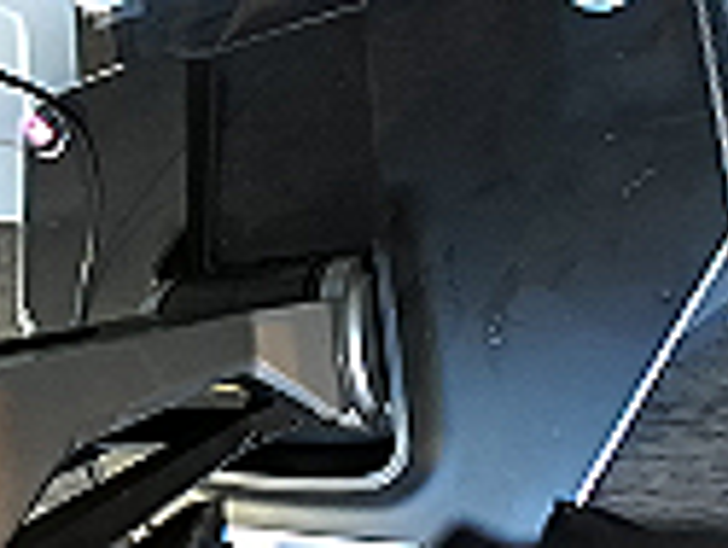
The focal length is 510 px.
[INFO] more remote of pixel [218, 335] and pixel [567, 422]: pixel [567, 422]
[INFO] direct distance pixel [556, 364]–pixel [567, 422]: 0.04 m
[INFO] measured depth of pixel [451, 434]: 0.39 m
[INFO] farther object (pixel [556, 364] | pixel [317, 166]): pixel [317, 166]
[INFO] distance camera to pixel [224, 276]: 0.38 m
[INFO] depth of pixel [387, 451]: 0.40 m
